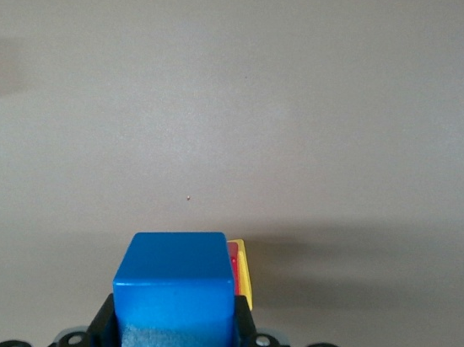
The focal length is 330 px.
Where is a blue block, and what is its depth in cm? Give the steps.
Location: (174, 282)
Edge pixels: (115, 304), (234, 304)
Size in the image = 234 - 115 = 119 px
Physical size ~ 4.8 cm
Depth = focal length * physical size / size in the image = 330 * 4.8 / 119 = 13.3 cm
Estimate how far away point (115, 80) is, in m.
0.307
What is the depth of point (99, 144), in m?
0.313
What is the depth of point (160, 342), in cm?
13.5
